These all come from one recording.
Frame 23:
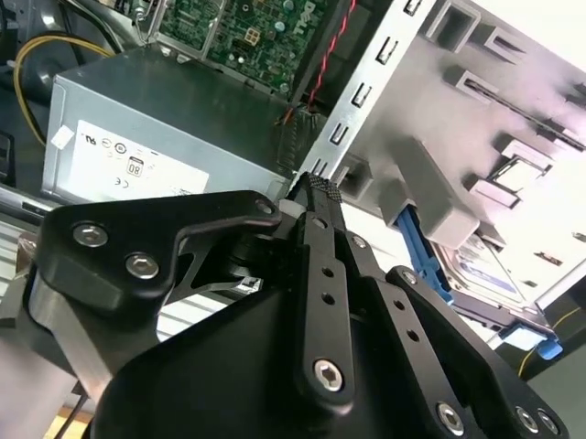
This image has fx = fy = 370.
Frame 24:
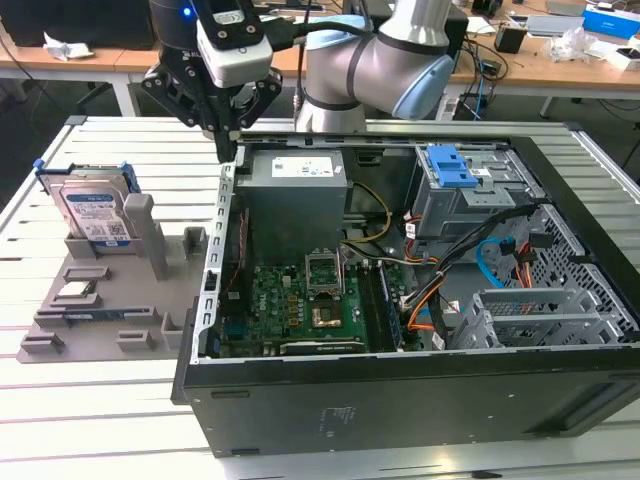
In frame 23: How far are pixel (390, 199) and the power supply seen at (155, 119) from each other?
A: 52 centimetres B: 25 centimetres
B
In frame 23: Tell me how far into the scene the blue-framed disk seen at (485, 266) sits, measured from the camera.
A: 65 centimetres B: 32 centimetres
B
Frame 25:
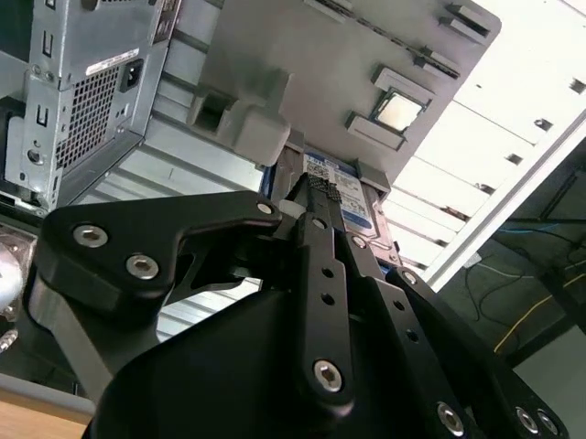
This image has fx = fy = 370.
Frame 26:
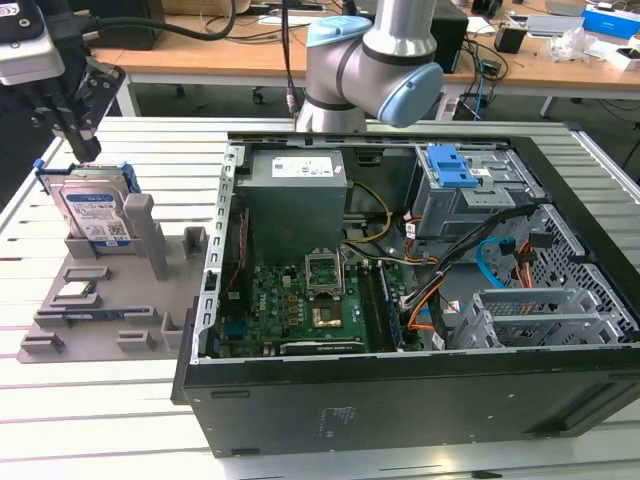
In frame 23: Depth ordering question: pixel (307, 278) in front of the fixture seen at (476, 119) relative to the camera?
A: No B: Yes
B
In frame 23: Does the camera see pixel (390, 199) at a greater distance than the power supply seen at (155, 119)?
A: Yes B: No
A
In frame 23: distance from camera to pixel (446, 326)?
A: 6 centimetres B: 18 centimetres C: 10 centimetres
C
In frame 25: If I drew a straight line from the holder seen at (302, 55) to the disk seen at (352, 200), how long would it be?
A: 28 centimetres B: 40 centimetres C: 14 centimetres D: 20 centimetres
C
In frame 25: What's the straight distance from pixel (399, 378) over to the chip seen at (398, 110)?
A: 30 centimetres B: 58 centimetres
A
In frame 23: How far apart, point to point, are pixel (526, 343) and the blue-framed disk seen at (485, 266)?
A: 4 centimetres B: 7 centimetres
B
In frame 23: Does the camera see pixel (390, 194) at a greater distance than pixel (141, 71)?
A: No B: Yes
B
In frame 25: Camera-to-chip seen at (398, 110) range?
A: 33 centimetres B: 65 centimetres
A
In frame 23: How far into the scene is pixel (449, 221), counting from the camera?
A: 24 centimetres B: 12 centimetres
A
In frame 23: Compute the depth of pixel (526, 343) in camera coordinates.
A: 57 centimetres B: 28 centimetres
B
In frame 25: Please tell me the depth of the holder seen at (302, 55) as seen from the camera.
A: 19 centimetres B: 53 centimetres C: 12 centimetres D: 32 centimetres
D
